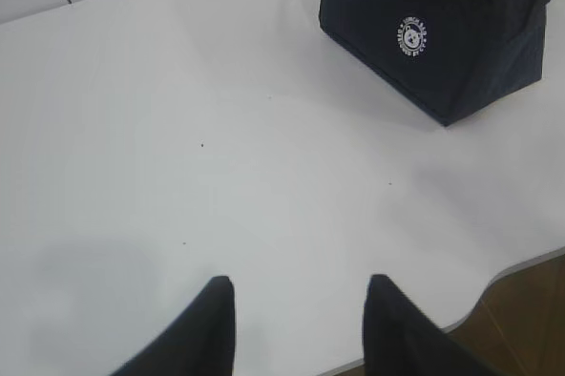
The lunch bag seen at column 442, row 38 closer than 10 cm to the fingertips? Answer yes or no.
no
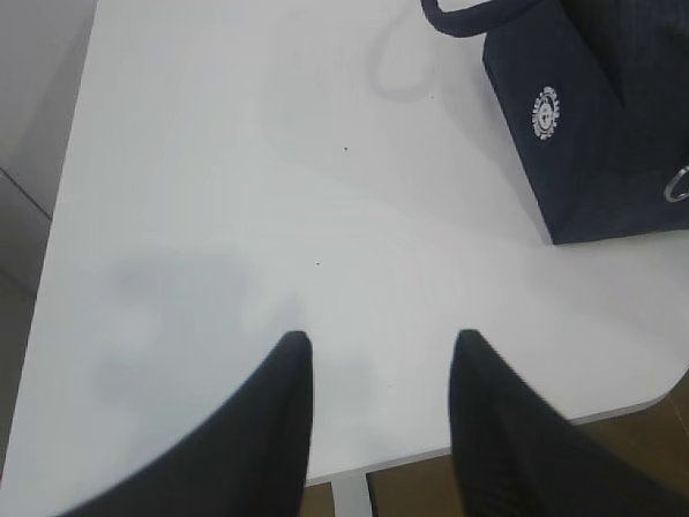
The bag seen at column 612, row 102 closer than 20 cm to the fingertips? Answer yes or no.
no
